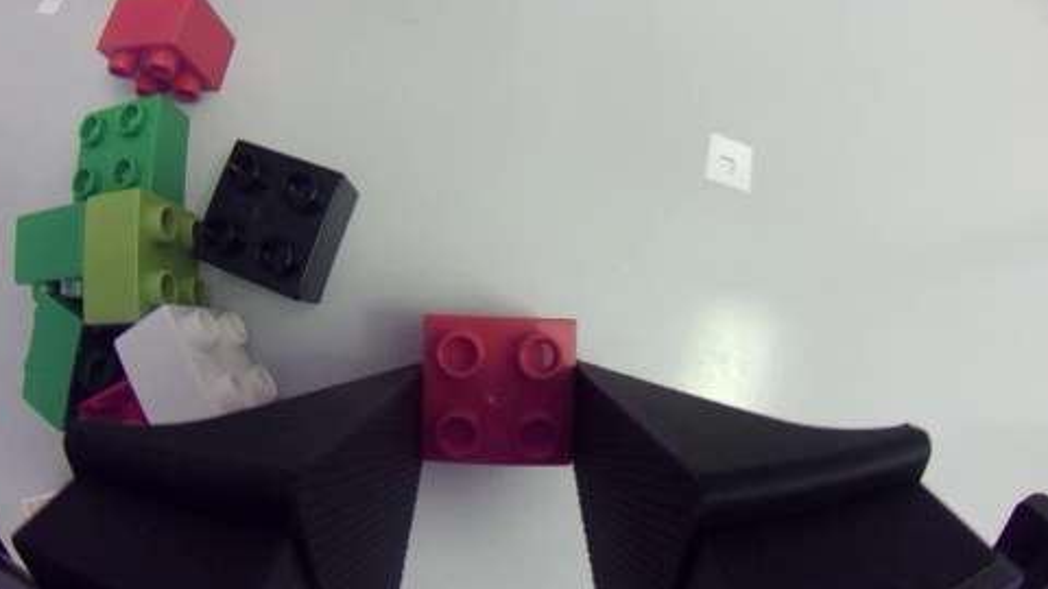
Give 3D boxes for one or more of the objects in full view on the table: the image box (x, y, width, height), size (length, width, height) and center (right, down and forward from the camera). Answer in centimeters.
black toy brick: [194, 140, 164, 163], [3.4, 3.0, 2.2], [-6.0, -1.6, 11.1] cm

